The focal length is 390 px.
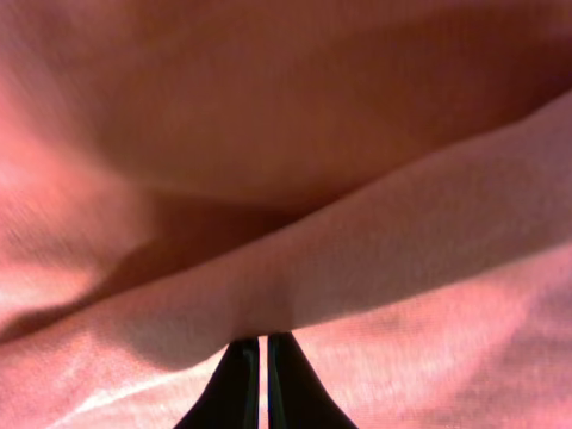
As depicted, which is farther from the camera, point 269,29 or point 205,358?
point 205,358

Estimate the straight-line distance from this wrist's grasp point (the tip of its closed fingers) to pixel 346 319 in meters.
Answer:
0.024

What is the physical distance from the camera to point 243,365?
0.071m

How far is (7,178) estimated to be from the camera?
0.093 m

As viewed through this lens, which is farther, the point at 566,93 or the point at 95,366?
the point at 95,366

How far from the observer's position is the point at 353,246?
0.089 metres

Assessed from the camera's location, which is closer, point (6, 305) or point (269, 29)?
point (269, 29)

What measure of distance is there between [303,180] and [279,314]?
0.110ft

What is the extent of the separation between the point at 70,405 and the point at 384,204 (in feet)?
0.365

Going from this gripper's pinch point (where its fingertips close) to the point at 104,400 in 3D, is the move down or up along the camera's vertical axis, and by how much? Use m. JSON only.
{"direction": "down", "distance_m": 0.023}

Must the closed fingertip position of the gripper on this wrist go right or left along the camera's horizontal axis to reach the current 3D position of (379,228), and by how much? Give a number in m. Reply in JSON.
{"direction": "right", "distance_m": 0.027}

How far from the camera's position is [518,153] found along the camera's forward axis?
8.2 centimetres

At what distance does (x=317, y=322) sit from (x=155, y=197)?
5.2 centimetres

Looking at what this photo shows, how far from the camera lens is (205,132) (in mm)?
89

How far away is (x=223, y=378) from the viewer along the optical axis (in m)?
0.066

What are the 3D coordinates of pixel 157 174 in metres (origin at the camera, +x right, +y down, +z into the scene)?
(-0.031, -0.010, 0.092)

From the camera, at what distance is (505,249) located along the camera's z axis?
0.089 metres

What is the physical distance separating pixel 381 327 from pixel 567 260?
0.045 m

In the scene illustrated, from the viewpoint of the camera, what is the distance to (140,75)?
3.34 inches

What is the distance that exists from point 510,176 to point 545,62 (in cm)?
2.3

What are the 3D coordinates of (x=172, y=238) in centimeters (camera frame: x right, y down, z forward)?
(-2.9, 0.6, 9.8)

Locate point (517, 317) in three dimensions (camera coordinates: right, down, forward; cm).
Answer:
(5.6, 2.5, 9.8)

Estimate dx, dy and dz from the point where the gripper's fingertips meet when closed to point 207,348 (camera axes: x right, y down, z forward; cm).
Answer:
(-1.4, 0.2, 0.8)

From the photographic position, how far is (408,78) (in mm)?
82

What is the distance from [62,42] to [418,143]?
0.268 ft
